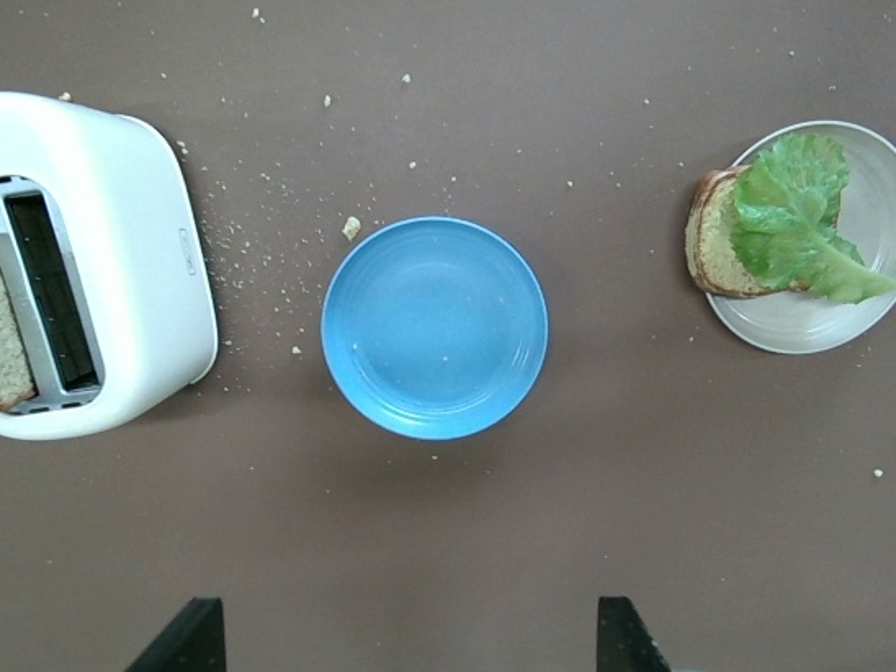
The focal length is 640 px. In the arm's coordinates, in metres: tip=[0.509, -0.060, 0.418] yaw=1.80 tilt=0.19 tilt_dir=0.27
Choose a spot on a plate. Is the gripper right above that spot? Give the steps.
Plate: at (435, 327)
Spot straight below the gripper: (437, 312)
Offset right in the image ≈ -0.001 m
Offset up in the image ≈ -0.014 m
Image right, in the arm's axes = (cos(yaw), sin(yaw)) = (cos(1.80), sin(1.80)) = (-0.227, 0.974)
Image up, in the arm's axes = (-sin(yaw), cos(yaw)) = (-0.974, -0.227)
Move = offset right × image right + offset up × image up = -0.001 × (-0.227, 0.974) + (-0.014) × (-0.974, -0.227) = (0.014, 0.002) m
Target = tip + move = (0.509, -0.060) + (0.014, 0.002) = (0.523, -0.058) m
Length of the move = √(0.014² + 0.002²) = 0.014 m
Lined up (within 0.02 m)? 0.014 < 0.02, so yes
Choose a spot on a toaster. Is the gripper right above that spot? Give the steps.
Toaster: at (76, 188)
Spot straight below the gripper: (437, 312)
Offset right in the image ≈ -0.219 m
Offset up in the image ≈ 0.112 m
Image right, in the arm's axes = (cos(yaw), sin(yaw)) = (cos(1.80), sin(1.80)) = (-0.227, 0.974)
Image up, in the arm's axes = (-sin(yaw), cos(yaw)) = (-0.974, -0.227)
Move = offset right × image right + offset up × image up = -0.219 × (-0.227, 0.974) + 0.112 × (-0.974, -0.227) = (-0.059, -0.239) m
Target = tip + move = (0.509, -0.060) + (-0.059, -0.239) = (0.450, -0.299) m
Length of the move = √((-0.059)² + (-0.239)²) = 0.246 m
Lined up (within 0.02 m)? 0.246 ≥ 0.02, so no
